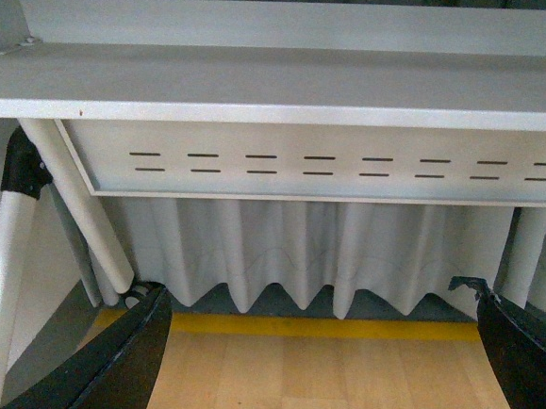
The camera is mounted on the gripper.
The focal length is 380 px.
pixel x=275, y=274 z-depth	82 centimeters
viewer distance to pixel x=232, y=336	77 centimeters
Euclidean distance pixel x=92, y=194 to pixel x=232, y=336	39 centimeters
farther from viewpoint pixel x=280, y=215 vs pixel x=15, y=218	pixel x=280, y=215
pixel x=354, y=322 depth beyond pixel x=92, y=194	21 centimeters
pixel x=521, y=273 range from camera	72 centimeters
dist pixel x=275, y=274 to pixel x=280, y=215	15 centimeters
